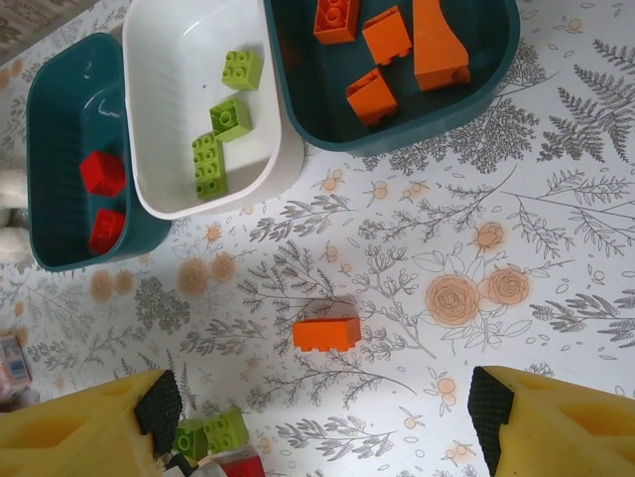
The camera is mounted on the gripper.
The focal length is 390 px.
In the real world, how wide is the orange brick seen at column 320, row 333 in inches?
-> 1.0 inches
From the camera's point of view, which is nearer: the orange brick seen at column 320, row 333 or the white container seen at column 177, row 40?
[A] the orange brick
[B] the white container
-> [A] the orange brick
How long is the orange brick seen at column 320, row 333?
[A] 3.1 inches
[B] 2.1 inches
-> [B] 2.1 inches
